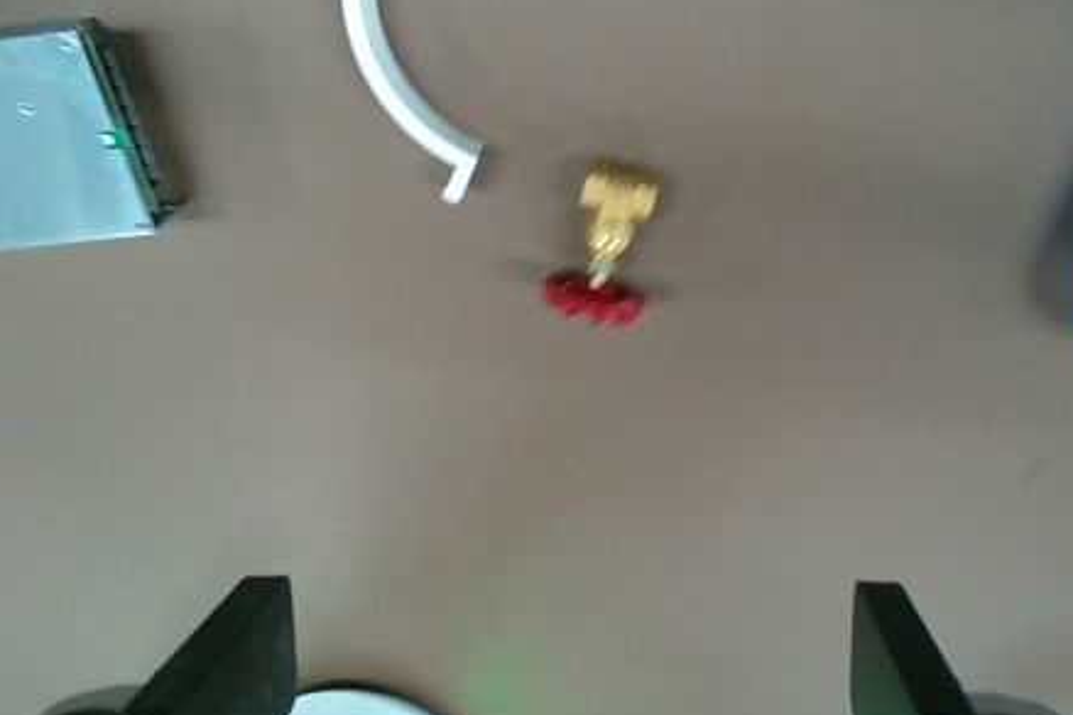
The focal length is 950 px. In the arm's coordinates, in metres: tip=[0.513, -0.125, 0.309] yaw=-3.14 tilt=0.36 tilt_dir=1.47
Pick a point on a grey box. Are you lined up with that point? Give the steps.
Grey box: pixel (8, 133)
Spot straight below the gripper: (634, 115)
Error right in the image ≈ -0.283 m
Error up in the image ≈ 0.005 m
Image right, in the arm's axes = (cos(yaw), sin(yaw)) = (cos(-3.14), sin(-3.14)) = (-1.000, -0.002)
Image up, in the arm's axes = (-sin(yaw), cos(yaw)) = (0.002, -1.000)
Move = error right * image right + error up * image up = -0.283 * (-1.000, -0.002) + 0.005 * (0.002, -1.000) = (0.283, -0.004) m
New position = tip + move = (0.513, -0.125) + (0.283, -0.004) = (0.796, -0.129) m
Distance to move = sqrt(0.283^2 + (-0.004)^2) = 0.283 m
Lined up (within 0.02 m)? 0.283 >= 0.02, so no
